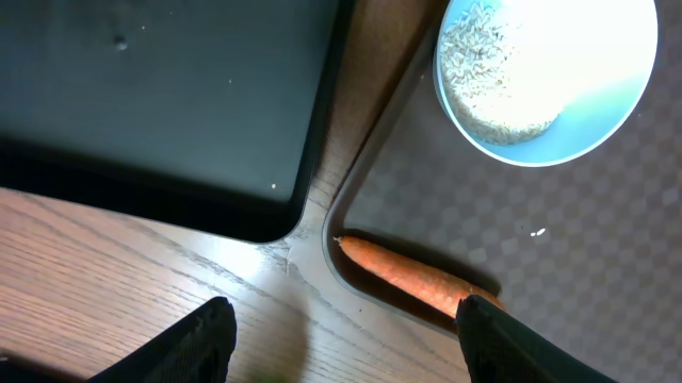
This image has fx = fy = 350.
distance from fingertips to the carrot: 152 mm
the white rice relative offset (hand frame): right by 101 mm, up by 26 mm and forward by 145 mm
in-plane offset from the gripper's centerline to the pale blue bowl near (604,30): right by 153 mm and up by 69 mm
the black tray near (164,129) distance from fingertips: 187 mm
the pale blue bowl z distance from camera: 200 mm
